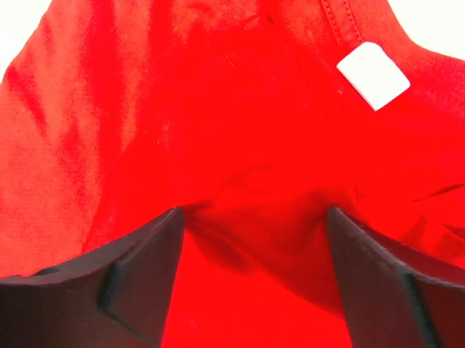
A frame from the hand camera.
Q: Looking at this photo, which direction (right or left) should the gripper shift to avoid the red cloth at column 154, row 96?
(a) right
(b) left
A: (a) right
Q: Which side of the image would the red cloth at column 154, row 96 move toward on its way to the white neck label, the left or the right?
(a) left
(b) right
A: (b) right
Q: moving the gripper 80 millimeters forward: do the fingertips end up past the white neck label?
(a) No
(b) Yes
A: (b) Yes
